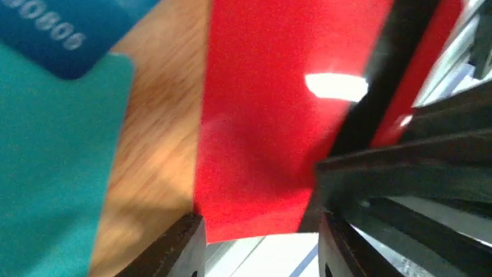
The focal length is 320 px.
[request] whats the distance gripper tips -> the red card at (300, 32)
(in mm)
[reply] approx. 58 mm
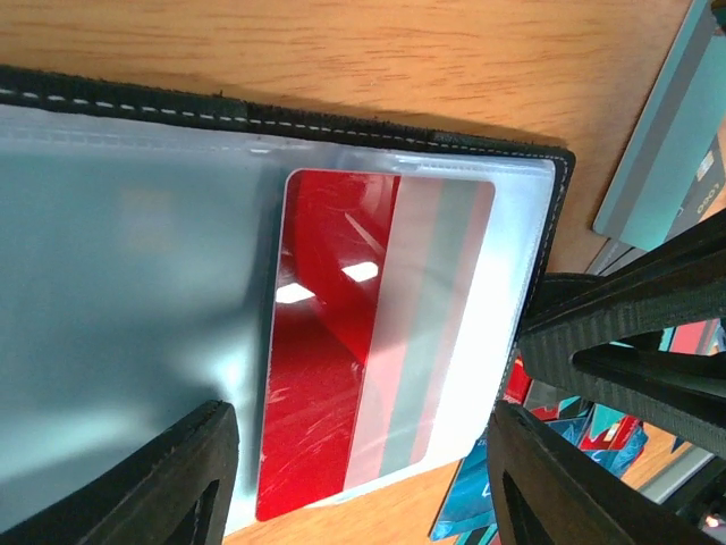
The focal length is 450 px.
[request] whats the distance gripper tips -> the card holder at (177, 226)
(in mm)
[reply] approx. 55 mm
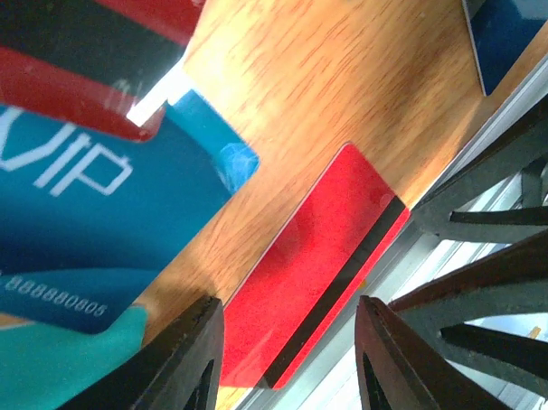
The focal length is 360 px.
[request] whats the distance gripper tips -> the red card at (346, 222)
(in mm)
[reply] approx. 36 mm
